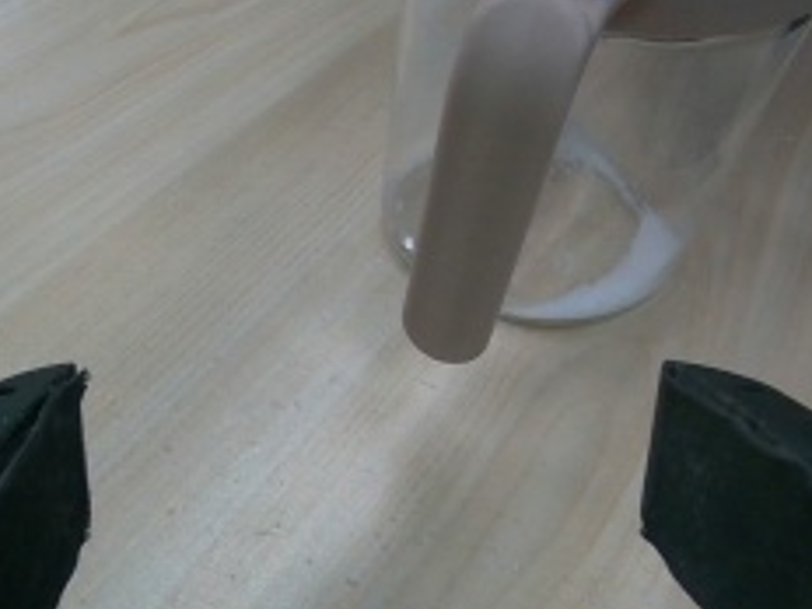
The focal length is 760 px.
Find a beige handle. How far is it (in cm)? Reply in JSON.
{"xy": [537, 19], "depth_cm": 10.6}
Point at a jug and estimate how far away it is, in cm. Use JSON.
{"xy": [526, 113], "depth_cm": 11.2}
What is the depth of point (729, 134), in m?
0.155
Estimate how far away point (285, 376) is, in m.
0.179
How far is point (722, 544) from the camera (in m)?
0.084
